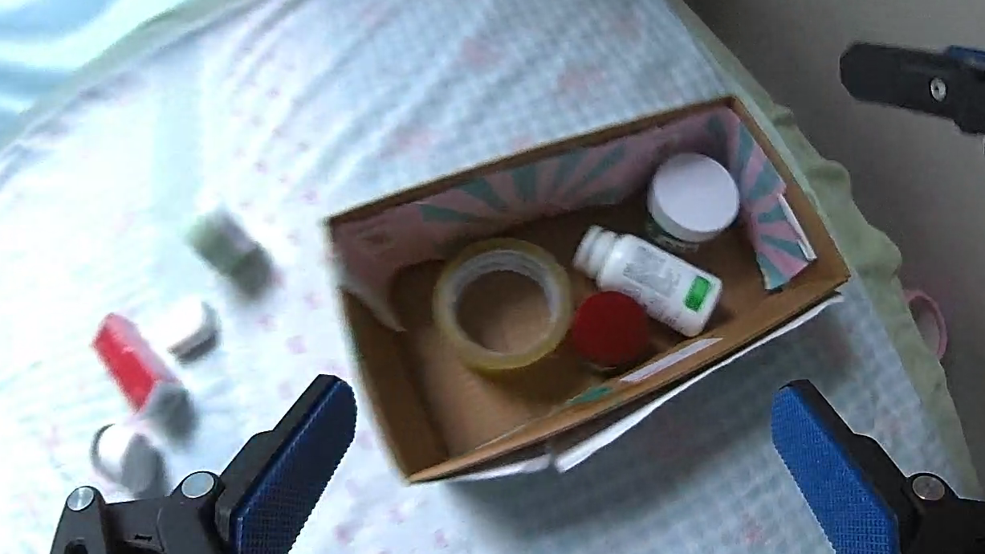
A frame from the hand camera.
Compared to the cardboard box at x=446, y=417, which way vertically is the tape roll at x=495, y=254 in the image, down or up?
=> up
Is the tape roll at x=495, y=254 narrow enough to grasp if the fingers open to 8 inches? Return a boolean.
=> True
